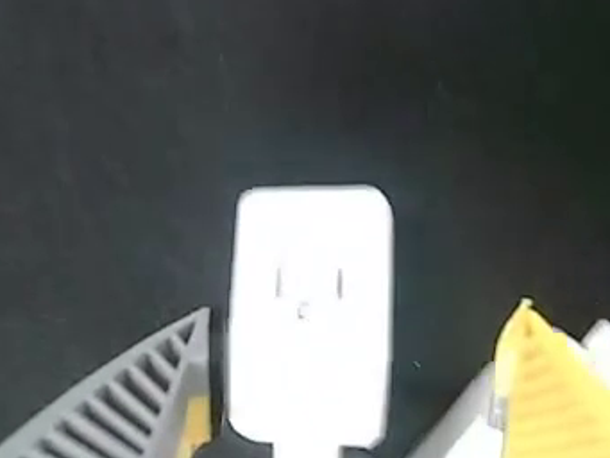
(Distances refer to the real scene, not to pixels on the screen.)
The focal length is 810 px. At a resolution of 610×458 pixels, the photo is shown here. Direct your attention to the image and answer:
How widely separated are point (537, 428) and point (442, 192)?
0.08m

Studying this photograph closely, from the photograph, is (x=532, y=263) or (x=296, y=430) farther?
(x=532, y=263)

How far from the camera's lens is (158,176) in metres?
0.17

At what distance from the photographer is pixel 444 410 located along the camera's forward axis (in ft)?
0.60

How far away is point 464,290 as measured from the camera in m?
0.18

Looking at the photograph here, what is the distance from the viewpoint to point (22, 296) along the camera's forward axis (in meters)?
0.18

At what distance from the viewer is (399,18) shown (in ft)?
0.56

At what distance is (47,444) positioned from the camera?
9.5 centimetres

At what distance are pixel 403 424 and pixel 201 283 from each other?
0.178 feet

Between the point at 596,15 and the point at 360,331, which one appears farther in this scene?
the point at 596,15

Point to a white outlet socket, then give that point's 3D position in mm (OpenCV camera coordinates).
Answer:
(312,315), at (1, 13, 120)

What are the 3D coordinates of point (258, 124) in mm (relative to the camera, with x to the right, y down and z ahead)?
(-10, -23, 174)

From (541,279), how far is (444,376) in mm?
30

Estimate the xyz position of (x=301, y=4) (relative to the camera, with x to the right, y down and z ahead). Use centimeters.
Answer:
(-0.1, -4.8, 17.2)

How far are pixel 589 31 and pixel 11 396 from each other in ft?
0.49

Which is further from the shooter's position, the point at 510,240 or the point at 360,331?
the point at 510,240

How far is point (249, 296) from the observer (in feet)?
0.40

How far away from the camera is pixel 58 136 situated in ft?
0.57
